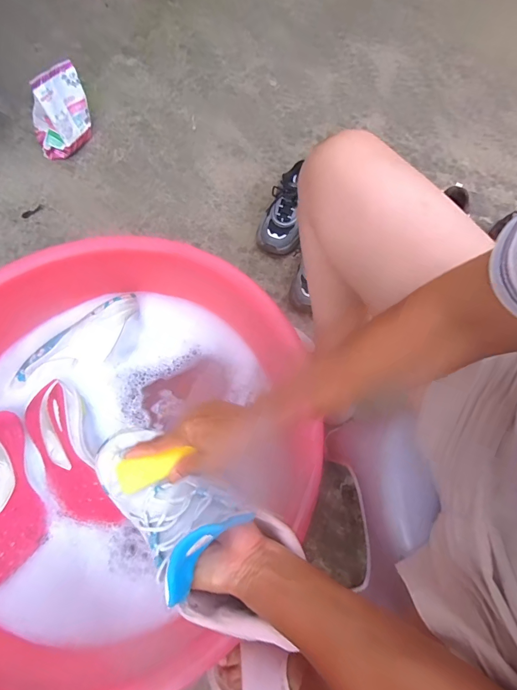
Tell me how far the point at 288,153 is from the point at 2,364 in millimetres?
969

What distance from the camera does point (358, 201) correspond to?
1.241 feet

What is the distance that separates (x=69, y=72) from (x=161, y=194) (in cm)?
41.1

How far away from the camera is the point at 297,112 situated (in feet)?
3.92

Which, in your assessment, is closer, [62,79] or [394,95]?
[62,79]

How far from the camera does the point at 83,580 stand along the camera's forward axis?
54.5 centimetres

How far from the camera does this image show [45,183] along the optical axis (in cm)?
102.4

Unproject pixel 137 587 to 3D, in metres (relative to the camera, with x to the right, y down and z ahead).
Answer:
(-0.182, 0.361, 0.545)

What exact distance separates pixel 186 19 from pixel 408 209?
1716 millimetres

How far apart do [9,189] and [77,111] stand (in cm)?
30.2

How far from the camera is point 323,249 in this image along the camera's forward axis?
444 mm

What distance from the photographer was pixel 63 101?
99.8 cm

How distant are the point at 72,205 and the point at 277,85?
32.29 inches

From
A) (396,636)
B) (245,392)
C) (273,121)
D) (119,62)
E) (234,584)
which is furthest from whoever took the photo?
(119,62)

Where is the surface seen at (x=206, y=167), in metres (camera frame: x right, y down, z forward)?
(-0.158, -0.534, 1.084)

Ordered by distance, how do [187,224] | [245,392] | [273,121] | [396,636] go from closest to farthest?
[396,636], [245,392], [187,224], [273,121]

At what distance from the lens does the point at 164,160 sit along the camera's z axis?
1.09 meters

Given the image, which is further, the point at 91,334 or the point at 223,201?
the point at 223,201

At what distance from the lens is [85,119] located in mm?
1076

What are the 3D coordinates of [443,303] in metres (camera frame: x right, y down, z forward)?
(0.139, -0.031, 0.276)

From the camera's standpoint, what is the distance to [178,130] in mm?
1175

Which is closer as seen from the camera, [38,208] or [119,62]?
[38,208]

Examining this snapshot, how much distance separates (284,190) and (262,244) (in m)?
0.15
